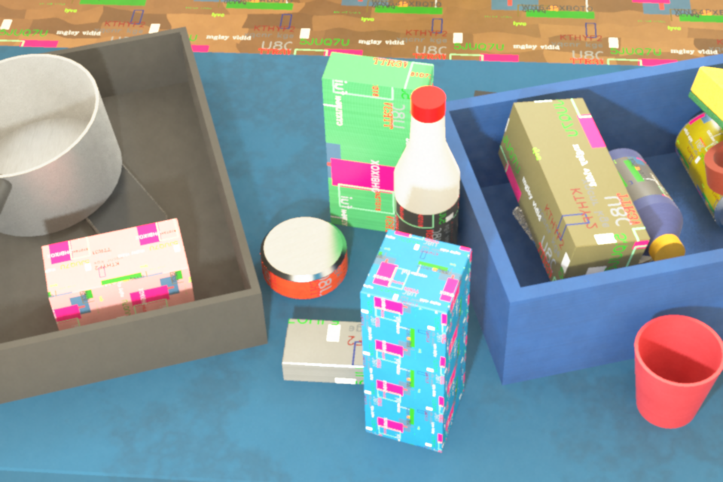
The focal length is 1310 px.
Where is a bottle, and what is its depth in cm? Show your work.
Position in the image: (427, 173)
Endpoints: (396, 165), (457, 165)
Size in pixels = 457 − 396 = 61 px
True size ≈ 5.5 cm
Distance = focal length × true size / size in pixels = 1310 × 5.5 / 61 = 118.1 cm
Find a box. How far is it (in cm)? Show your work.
Position in the image: (323, 352)
Endpoints: (322, 381), (325, 321)
Size in pixels = √((325 − 322)² + (381 − 321)²) = 60 px
True size ≈ 5.7 cm
Distance = focal length × true size / size in pixels = 1310 × 5.7 / 60 = 124.5 cm
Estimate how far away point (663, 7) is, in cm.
290.2
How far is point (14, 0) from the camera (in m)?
2.977
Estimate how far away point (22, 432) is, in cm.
118.8
